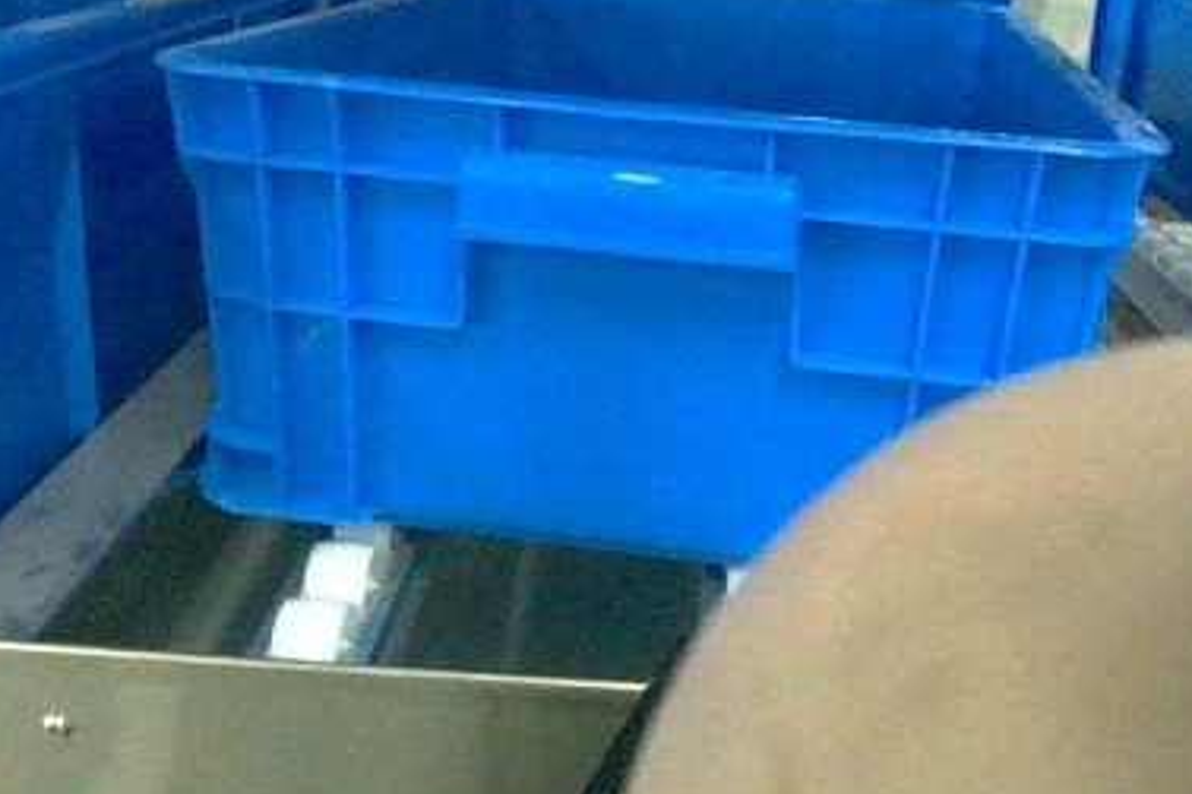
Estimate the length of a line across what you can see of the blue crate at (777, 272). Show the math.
True span ≈ 29.3 cm
Edge pixels: (203, 227), (1104, 299)
Span in the image = √((1104 − 203)² + (299 − 227)²) = 904 px
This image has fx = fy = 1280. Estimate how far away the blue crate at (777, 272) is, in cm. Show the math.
Distance from the camera = focal length × true span / span in the image = 1280 × 29.3 / 904 = 41.5 cm
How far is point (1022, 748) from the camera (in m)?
0.073
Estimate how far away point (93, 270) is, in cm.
47.1
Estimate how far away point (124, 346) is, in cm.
49.8
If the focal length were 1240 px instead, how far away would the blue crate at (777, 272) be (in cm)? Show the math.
Distance from the camera = focal length × true span / span in the image = 1240 × 29.3 / 904 = 40.2 cm
